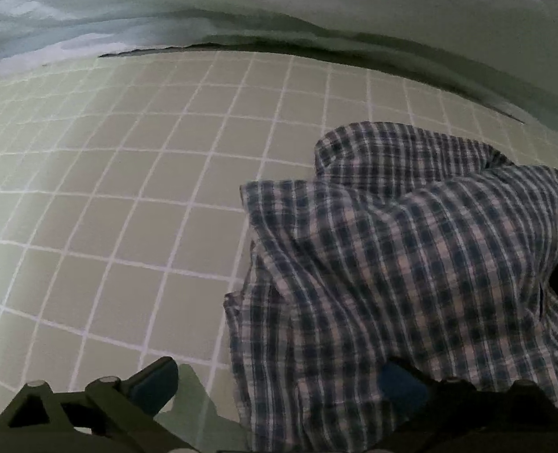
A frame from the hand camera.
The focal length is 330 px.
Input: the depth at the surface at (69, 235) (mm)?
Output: 188
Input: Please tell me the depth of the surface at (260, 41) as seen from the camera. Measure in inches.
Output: 12.0
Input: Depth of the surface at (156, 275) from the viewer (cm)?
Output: 17.5
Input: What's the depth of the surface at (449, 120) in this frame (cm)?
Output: 26.5
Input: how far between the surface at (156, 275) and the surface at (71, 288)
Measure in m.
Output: 0.057
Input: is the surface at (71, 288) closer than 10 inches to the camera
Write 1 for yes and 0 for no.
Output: 1
